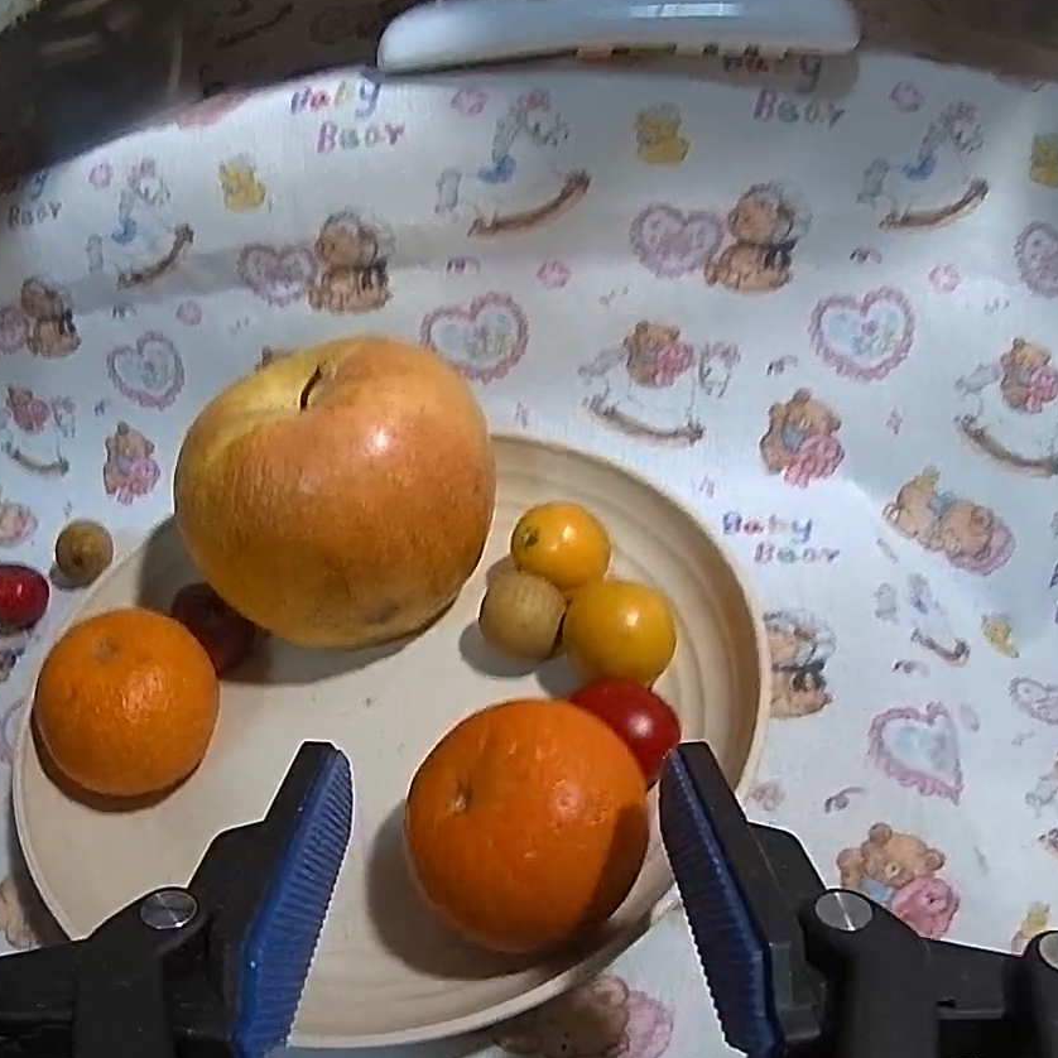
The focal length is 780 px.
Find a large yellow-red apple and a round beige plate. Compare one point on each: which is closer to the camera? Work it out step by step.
Large yellow-red apple: pixel (336, 493), depth ≈ 16.7 cm
Round beige plate: pixel (708, 567), depth ≈ 20.0 cm
Depths: 16.7 < 20.0
Closer: large yellow-red apple
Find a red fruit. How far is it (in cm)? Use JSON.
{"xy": [15, 595], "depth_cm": 23.8}
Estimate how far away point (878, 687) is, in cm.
18.8
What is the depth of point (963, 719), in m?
0.190
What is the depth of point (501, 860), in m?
0.126
